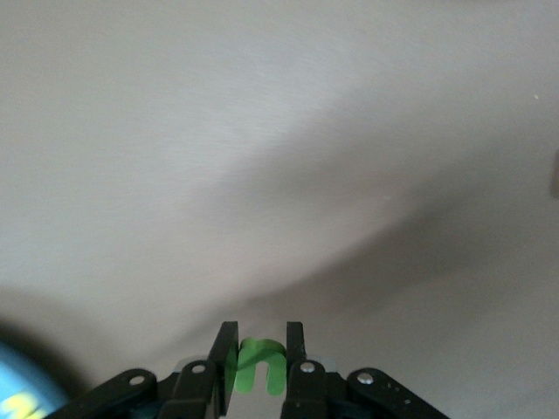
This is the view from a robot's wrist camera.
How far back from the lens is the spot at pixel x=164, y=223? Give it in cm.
18.6
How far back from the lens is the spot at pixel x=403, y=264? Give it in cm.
17.9
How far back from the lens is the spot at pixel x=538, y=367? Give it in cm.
18.3
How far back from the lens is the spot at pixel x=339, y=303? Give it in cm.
18.6
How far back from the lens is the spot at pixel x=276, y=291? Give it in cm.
18.8
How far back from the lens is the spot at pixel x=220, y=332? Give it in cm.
14.9
